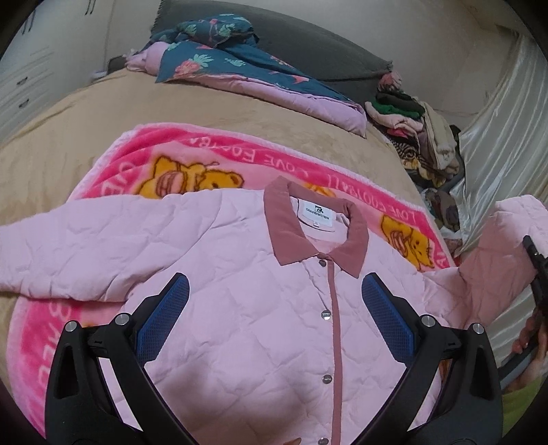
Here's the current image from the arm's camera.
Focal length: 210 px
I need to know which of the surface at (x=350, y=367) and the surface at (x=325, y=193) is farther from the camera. the surface at (x=325, y=193)
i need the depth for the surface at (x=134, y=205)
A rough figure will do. approximately 27 centimetres
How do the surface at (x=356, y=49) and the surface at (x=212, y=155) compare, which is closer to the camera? the surface at (x=212, y=155)
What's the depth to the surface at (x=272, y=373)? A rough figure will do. approximately 20 centimetres
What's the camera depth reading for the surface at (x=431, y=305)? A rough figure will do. approximately 33 centimetres
